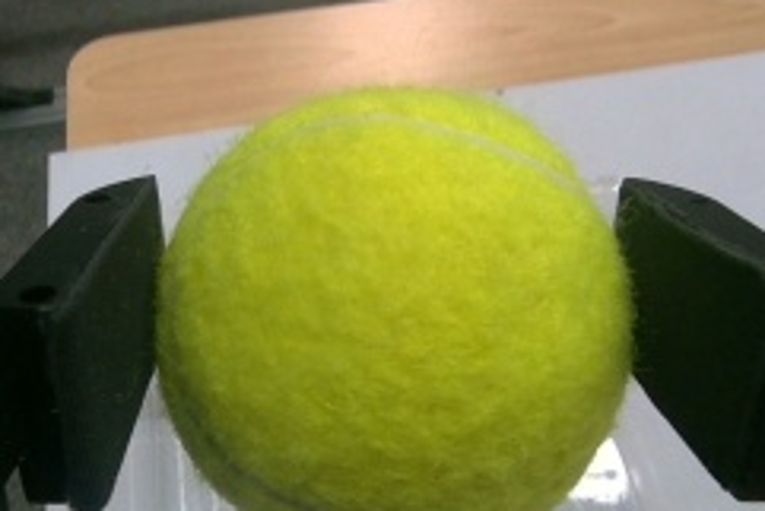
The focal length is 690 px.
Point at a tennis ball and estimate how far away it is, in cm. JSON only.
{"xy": [395, 303], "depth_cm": 8.4}
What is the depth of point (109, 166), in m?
0.30
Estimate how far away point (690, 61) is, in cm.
36.0
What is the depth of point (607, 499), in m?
0.22
